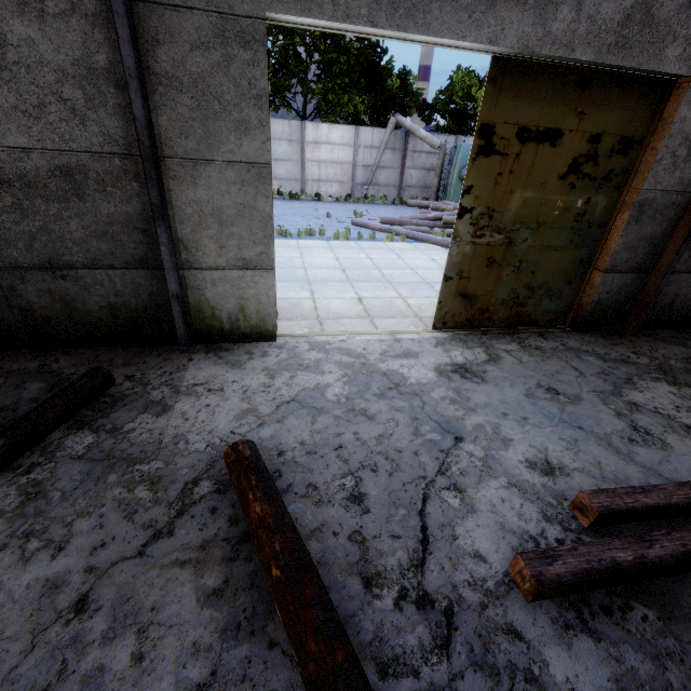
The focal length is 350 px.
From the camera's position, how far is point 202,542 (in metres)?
2.74

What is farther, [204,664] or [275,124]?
[275,124]

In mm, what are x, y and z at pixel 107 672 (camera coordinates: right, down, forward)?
(-1414, 1940, 2053)

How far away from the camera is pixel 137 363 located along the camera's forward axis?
187 inches

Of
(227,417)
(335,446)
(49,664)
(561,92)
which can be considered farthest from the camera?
(561,92)

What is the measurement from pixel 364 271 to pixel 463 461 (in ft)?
21.1

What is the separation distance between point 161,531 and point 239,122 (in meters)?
4.24

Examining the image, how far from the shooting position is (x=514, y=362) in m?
5.48

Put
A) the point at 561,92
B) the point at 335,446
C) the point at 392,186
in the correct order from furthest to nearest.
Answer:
1. the point at 392,186
2. the point at 561,92
3. the point at 335,446

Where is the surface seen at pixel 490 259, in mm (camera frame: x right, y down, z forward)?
(2402, -1420, 5715)

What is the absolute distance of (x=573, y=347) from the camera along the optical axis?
6.07m

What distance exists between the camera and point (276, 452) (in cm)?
357

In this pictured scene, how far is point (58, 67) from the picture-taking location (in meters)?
3.46

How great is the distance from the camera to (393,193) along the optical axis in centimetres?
2092

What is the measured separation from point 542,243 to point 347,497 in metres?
5.17

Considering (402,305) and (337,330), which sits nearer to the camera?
(337,330)

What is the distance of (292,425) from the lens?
392 centimetres

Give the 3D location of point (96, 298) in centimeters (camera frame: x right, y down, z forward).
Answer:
(-335, -63, 466)

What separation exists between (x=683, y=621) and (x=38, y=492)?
519 cm

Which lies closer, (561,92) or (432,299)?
(561,92)

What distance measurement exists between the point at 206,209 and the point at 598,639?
548cm

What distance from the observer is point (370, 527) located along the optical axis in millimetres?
2945

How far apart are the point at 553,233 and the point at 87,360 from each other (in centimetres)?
730
